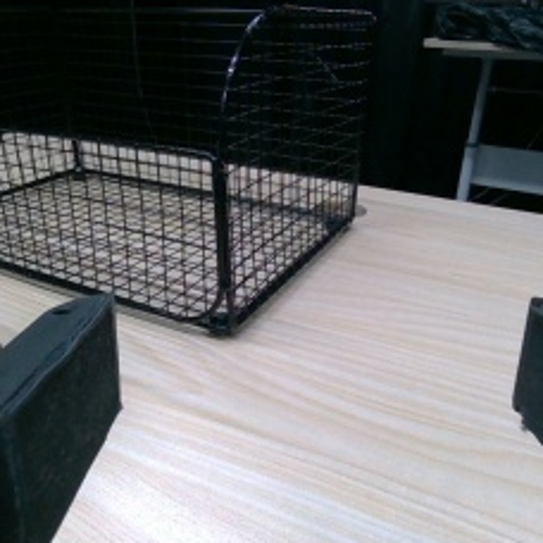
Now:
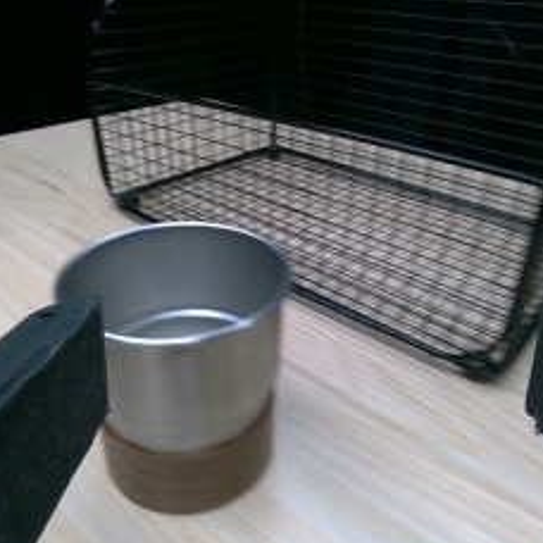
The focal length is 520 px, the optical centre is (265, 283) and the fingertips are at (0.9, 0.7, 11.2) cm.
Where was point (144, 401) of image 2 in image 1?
out of view
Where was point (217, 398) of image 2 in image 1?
out of view
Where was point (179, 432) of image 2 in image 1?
out of view
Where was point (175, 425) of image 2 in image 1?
out of view
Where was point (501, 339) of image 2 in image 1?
[219, 295]
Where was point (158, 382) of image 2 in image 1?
out of view
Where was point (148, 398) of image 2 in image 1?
out of view
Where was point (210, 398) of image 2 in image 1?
out of view
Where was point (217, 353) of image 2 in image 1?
out of view
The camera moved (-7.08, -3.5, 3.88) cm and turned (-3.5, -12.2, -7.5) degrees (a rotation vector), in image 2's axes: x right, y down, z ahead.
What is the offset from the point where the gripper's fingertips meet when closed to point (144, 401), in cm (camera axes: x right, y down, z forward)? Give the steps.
Match in image 1: out of view, so can't triangulate
Depth ≈ 15.9 cm
Right of the camera = (x − centre x) × depth / focal length = (144 − 265) × 15.9 / 520 = -3.7 cm
Down from the camera = (y − centre y) × depth / focal length = (401 − 283) × 15.9 / 520 = 3.6 cm
Offset = (right, down, depth) − fingertips = (-3.7, 3.6, 15.9) − (0.9, 0.7, 11.2) = (-4.6, 2.9, 4.7) cm
Between the fingers? no
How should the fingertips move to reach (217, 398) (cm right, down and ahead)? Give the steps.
Match in image 1: out of view, so can't triangulate
Depth ≈ 16.2 cm
Right of the camera = (x − centre x) × depth / focal length = (217 − 265) × 16.2 / 520 = -1.5 cm
Down from the camera = (y − centre y) × depth / focal length = (398 − 283) × 16.2 / 520 = 3.6 cm
Offset = (right, down, depth) − fingertips = (-1.5, 3.6, 16.2) − (0.9, 0.7, 11.2) = (-2.4, 2.9, 5.0) cm
Between the fingers? no
